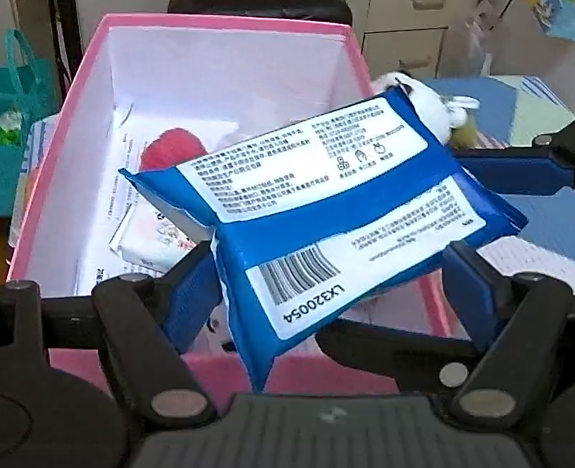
Quick one: pixel (460, 284) nearer the lens than pixel (151, 266)? (yes/no) Answer: Yes.
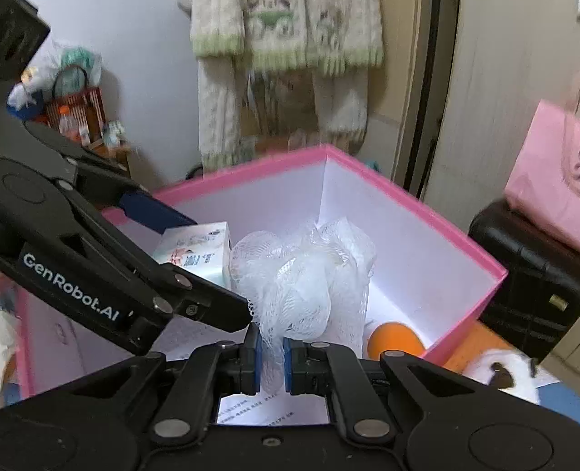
Quick one: pixel (527, 108) nearer the lens than pixel (200, 375)? (yes/no) Answer: No.
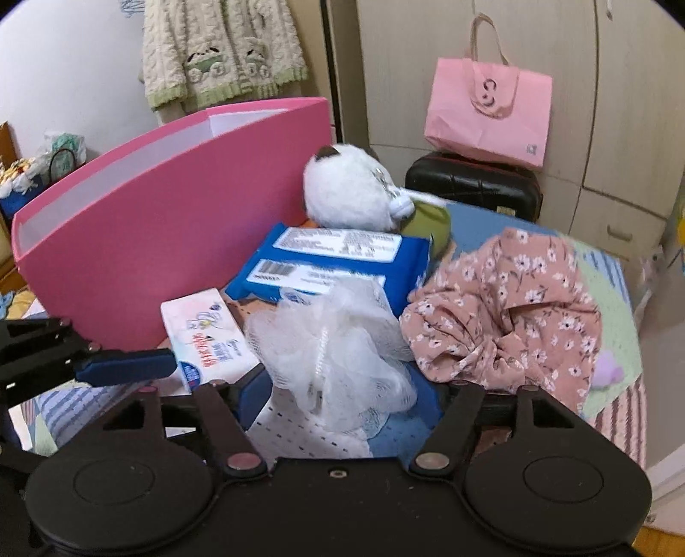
Quick one: pixel (240, 396) nearer the lens than pixel (185, 207)? (yes/no) Answer: Yes.
